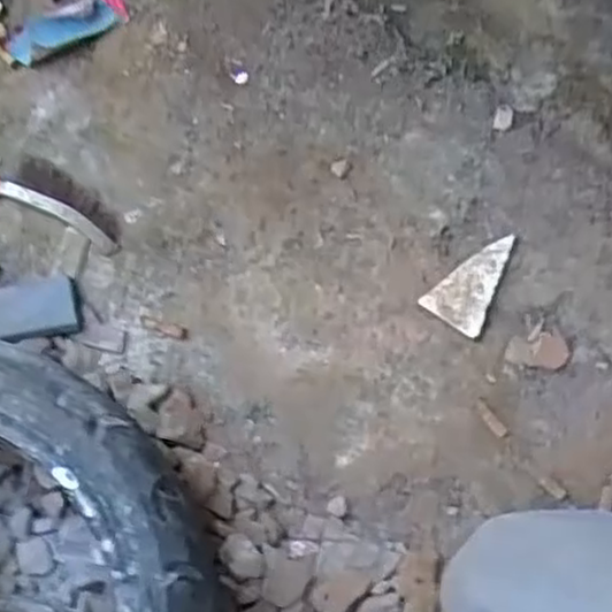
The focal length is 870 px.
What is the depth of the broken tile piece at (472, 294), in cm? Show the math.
Endpoints: (510, 234), (470, 340)
True size: about 10.2 cm
Size in pixels = sqrt((510 - 470)^2 + (340 - 234)^2) = 113 px
Distance from the camera = focal length * true size / size in pixels = 870 * 10.2 / 113 = 78.5 cm
